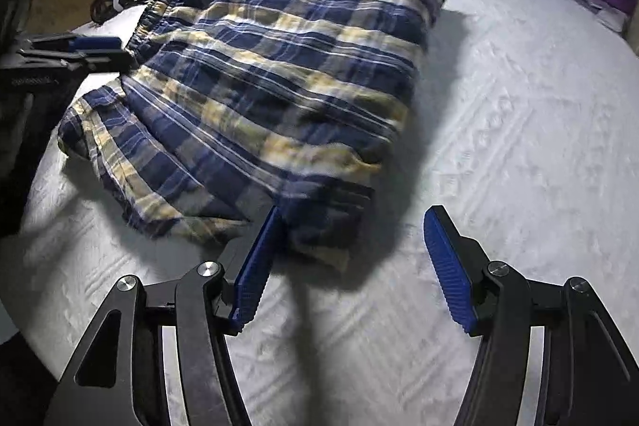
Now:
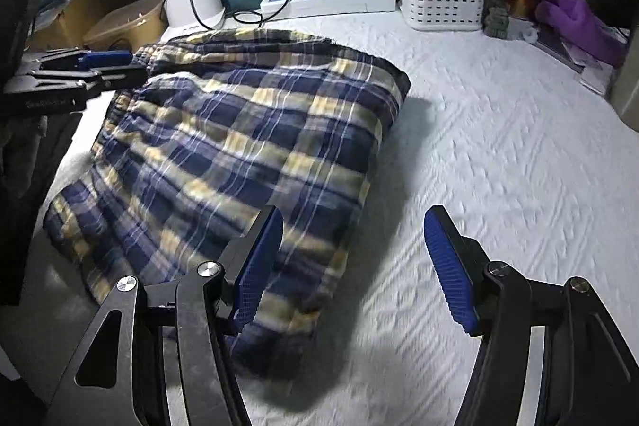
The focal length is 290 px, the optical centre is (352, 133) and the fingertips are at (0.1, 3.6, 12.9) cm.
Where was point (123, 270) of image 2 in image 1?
[152, 148]
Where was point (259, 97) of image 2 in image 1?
out of view
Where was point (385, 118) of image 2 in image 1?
[429, 10]
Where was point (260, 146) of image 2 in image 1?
[314, 23]
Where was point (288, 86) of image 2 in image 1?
out of view
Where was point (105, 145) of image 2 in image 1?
[136, 49]
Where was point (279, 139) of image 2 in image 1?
[332, 18]
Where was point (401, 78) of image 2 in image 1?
out of view
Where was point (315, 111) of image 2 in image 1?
out of view
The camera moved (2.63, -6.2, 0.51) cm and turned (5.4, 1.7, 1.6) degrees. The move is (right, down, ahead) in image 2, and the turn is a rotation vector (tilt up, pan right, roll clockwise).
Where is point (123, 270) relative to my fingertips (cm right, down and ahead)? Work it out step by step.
Same point in image 1: (152, 148)
Lens distortion: too large to triangulate
Depth by eye ~ 12.8 cm
Right of the camera ~ -14.9 cm
Down from the camera ~ 8.8 cm
From the fingertips = (right, down, depth) - fingertips = (-14.9, 8.8, 12.8) - (0.1, 3.6, 12.9) = (-15.0, 5.2, -0.1) cm
Between the fingers? no
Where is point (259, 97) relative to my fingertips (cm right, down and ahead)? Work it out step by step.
Same point in image 1: out of view, so can't triangulate
Depth by eye ~ 20.1 cm
Right of the camera ~ -6.7 cm
Down from the camera ~ -2.6 cm
From the fingertips = (right, down, depth) - fingertips = (-6.7, -2.6, 20.1) - (0.1, 3.6, 12.9) = (-6.8, -6.2, 7.2) cm
Between the fingers? no
